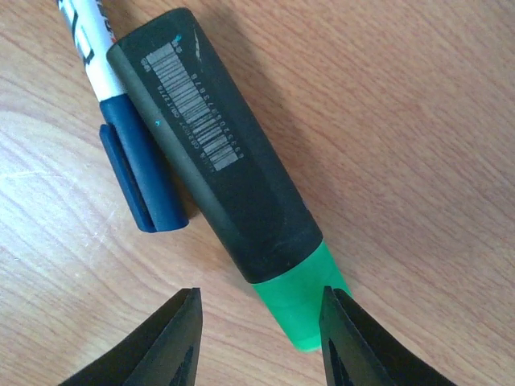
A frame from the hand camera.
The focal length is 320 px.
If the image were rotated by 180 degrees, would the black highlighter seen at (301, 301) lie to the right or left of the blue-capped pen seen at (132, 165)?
left
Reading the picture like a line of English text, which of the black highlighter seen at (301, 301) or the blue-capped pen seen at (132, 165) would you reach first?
the blue-capped pen
